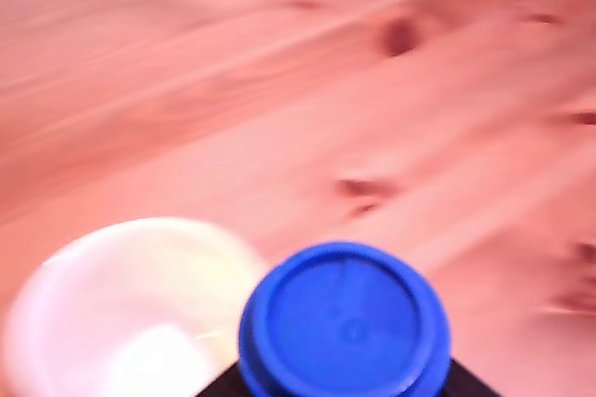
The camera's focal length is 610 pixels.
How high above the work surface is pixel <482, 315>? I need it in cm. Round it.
0 cm
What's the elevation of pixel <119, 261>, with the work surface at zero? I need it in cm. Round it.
6 cm
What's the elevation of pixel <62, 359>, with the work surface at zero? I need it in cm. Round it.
4 cm
